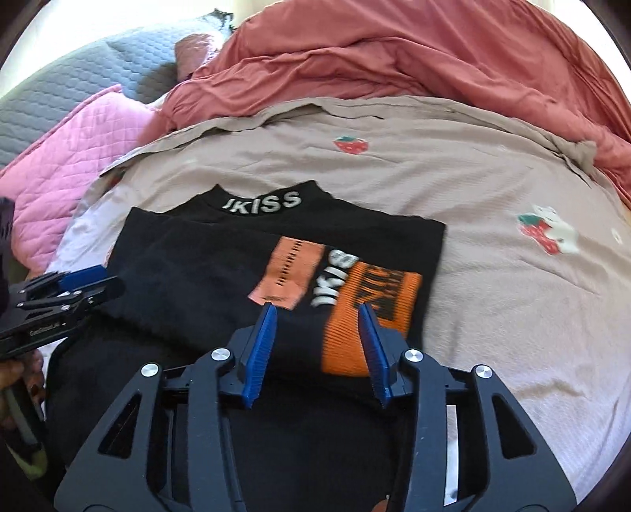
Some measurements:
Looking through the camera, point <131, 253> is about 9in away.
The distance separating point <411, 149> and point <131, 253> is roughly 16in.
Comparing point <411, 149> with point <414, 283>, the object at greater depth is point <411, 149>.
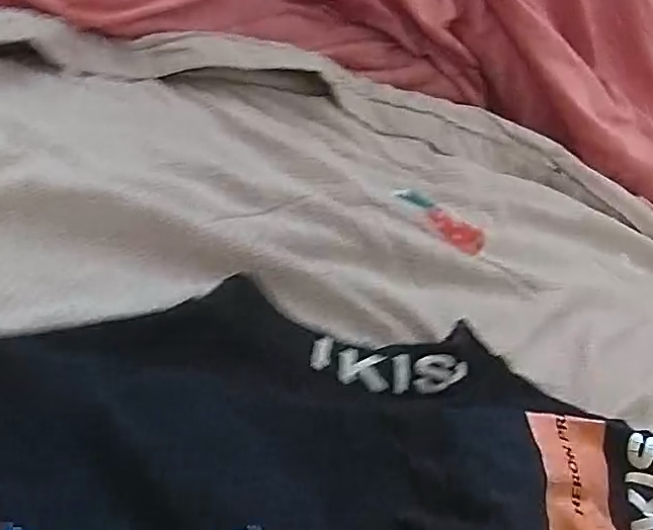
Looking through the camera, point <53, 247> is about 11in away.
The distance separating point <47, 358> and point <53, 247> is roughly 4in.
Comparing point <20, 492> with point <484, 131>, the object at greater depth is point <484, 131>.
